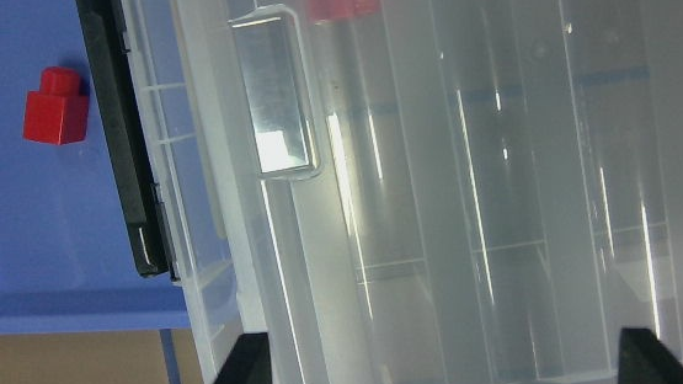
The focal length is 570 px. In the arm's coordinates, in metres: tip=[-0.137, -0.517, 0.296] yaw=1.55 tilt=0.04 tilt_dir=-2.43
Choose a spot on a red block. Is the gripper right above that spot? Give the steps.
Red block: at (55, 110)
Where the gripper would land: (426, 179)
Error right in the picture ≈ -0.279 m
Error up in the picture ≈ 0.061 m
Picture right, in the arm's axes = (cos(yaw), sin(yaw)) = (cos(1.55), sin(1.55)) = (0.021, 1.000)
Picture up, in the arm's axes = (-sin(yaw), cos(yaw)) = (-1.000, 0.021)
Move = error right × picture right + error up × picture up = -0.279 × (0.021, 1.000) + 0.061 × (-1.000, 0.021) = (-0.067, -0.278) m
New position = tip + move = (-0.137, -0.517) + (-0.067, -0.278) = (-0.204, -0.795) m
Length of the move = √((-0.067)² + (-0.278)²) = 0.286 m
Lined up (within 0.02 m)? 0.286 ≥ 0.02, so no
